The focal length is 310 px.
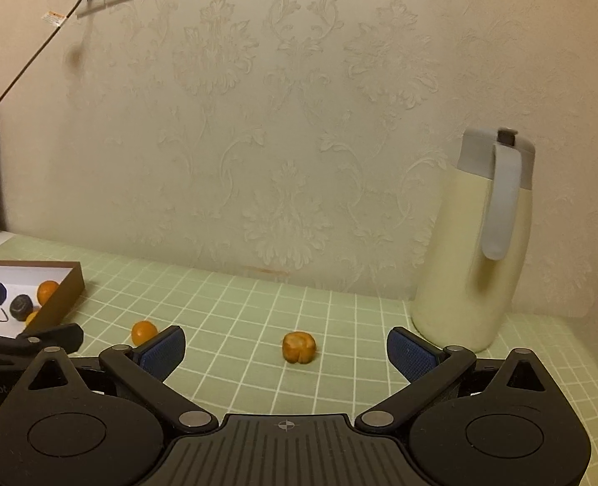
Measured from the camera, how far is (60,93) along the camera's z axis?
443 mm

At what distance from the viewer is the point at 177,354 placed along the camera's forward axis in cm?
11.3

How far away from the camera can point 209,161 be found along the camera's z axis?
46.1cm

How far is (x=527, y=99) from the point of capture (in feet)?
1.130

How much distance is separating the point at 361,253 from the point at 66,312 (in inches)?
17.66

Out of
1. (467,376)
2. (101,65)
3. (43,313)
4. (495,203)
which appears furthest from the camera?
(101,65)

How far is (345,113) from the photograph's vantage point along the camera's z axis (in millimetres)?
408

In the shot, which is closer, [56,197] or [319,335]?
[319,335]

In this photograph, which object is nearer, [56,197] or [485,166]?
[485,166]

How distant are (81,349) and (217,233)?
0.932 feet

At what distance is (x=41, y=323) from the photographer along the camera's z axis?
0.869ft

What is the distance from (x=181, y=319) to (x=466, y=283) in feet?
1.151

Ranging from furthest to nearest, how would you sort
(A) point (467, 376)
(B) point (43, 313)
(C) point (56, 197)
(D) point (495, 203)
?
(C) point (56, 197) → (B) point (43, 313) → (D) point (495, 203) → (A) point (467, 376)

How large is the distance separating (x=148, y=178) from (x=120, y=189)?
71mm

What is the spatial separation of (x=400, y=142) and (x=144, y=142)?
411 mm

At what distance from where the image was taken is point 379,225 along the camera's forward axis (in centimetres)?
45.7

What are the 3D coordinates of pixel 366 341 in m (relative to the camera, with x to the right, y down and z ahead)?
(0.085, 0.122, 0.367)

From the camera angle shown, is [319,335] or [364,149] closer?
[319,335]

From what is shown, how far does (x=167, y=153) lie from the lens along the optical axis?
1.527 ft

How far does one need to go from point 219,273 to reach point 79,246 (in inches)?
14.15

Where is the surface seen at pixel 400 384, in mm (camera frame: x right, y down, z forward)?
(111, 151, 299)

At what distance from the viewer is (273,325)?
38.4cm

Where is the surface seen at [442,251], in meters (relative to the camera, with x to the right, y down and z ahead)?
(0.173, 0.009, 0.346)
